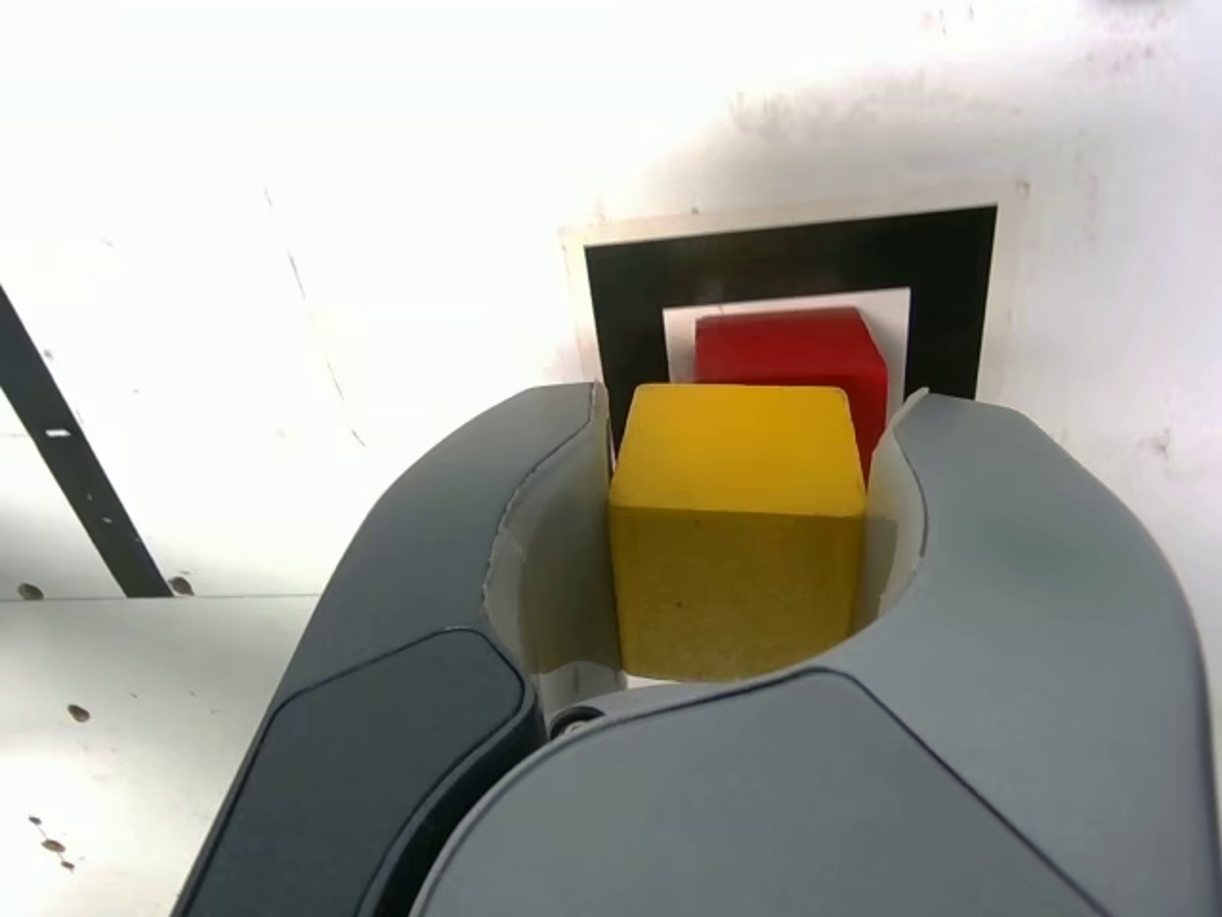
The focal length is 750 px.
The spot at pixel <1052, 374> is 0.000 metres above the table.
